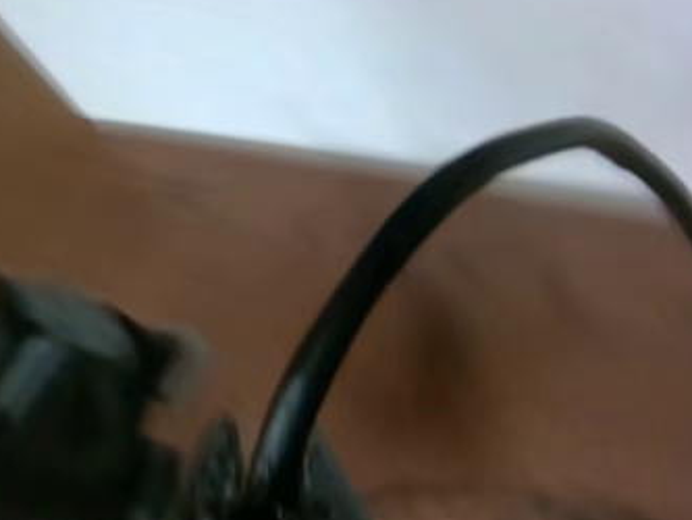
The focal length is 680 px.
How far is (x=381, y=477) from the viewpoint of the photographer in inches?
23.82

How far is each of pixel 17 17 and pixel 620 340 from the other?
0.835 m

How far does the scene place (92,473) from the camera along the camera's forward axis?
1.060 feet

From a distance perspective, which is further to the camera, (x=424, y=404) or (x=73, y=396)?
(x=424, y=404)

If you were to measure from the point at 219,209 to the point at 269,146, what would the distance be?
0.348ft

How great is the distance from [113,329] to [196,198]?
561mm

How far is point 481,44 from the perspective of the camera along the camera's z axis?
0.586 metres

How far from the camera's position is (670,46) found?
1.701ft

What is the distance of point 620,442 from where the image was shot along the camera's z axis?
1.833 feet

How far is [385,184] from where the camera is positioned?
2.530 ft

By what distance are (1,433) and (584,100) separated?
519mm

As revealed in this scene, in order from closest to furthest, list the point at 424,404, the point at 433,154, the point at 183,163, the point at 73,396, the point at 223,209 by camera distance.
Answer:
1. the point at 73,396
2. the point at 424,404
3. the point at 433,154
4. the point at 223,209
5. the point at 183,163

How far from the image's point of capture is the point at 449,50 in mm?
607

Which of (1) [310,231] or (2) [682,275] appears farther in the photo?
(1) [310,231]

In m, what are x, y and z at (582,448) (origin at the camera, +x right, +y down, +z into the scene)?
(0.181, 0.145, 0.565)

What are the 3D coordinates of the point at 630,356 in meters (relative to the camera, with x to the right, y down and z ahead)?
(0.226, 0.077, 0.588)

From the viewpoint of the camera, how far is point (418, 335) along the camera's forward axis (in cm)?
66.1

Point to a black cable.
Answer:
(420, 227)
